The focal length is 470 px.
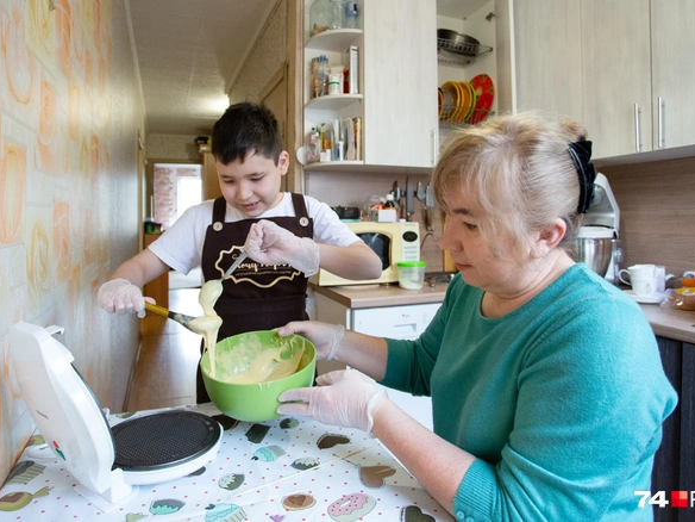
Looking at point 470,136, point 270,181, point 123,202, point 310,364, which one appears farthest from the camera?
point 123,202

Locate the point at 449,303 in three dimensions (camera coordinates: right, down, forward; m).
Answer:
(0.24, 0.10, 1.13)

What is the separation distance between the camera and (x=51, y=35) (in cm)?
101

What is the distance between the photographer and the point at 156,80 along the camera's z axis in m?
4.94

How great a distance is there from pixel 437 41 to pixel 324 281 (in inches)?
58.2

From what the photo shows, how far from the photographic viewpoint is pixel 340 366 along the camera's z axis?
2.17m

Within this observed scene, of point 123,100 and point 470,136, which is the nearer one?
point 470,136

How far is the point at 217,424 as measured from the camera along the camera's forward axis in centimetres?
87

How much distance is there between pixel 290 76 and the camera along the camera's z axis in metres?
2.64

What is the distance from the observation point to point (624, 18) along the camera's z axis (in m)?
1.97

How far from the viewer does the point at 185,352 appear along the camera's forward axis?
4.29m

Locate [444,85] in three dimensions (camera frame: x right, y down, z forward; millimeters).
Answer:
(570, -1032, 2769)

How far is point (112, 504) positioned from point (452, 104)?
8.35 ft

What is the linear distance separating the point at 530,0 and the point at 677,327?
1806 mm

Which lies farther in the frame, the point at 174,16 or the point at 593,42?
the point at 174,16

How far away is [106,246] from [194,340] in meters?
3.10

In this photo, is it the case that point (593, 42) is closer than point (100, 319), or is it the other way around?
point (100, 319)

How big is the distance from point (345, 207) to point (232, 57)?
101 inches

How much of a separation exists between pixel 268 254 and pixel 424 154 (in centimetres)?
141

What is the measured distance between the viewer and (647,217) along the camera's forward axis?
2241 millimetres

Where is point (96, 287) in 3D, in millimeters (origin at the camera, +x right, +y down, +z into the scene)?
(-844, 90, 1593)

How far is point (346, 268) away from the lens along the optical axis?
4.74 feet

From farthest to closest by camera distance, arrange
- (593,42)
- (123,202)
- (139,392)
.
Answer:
(139,392) > (123,202) > (593,42)
